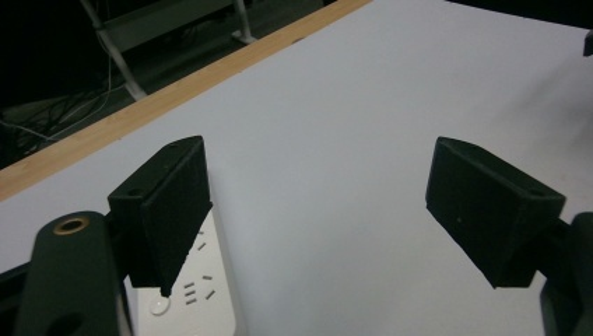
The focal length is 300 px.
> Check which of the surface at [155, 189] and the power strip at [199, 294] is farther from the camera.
power strip at [199, 294]
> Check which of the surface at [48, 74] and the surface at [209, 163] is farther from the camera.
surface at [48, 74]
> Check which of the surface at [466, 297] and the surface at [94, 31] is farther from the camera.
surface at [94, 31]
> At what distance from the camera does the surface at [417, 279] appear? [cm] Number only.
24.4
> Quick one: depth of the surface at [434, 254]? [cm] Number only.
25.6
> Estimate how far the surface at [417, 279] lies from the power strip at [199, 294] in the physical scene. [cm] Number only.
17.1
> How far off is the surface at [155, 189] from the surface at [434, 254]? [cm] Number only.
24.6
